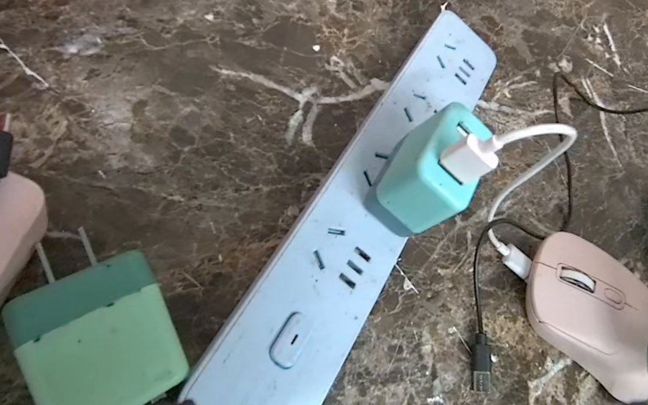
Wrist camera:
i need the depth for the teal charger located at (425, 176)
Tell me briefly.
Maybe 0.174 m.
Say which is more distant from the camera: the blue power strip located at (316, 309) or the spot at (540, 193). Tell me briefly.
The spot at (540, 193) lies farther out.
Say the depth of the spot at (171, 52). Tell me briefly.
Around 0.234 m.
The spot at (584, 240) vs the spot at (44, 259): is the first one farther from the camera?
Yes.
